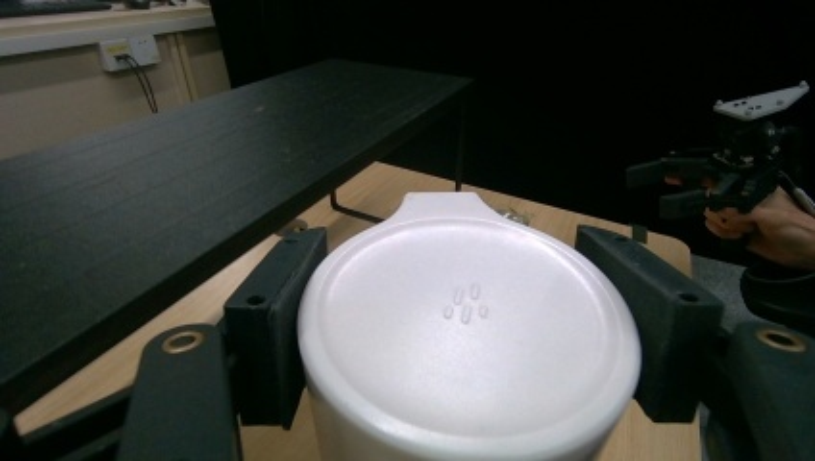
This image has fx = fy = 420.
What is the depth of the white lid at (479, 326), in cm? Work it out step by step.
Physical size ≈ 5.9 cm
Edge pixels: (298, 326), (635, 326)
Size in pixels = 635 - 298 = 337 px
Distance = focal length * physical size / size in pixels = 420 * 5.9 / 337 = 7.4 cm
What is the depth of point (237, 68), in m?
1.466
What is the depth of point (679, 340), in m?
0.069
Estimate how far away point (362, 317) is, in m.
0.073
